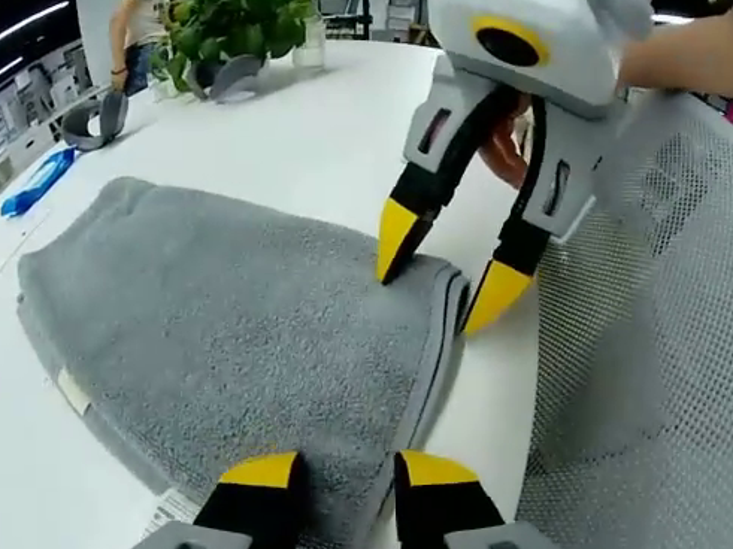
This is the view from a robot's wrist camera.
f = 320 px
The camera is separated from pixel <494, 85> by 13 cm.
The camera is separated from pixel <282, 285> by 18 cm.
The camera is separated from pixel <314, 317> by 17 cm.
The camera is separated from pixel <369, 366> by 15 cm.
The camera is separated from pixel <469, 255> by 22 cm.
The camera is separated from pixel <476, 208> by 26 cm.
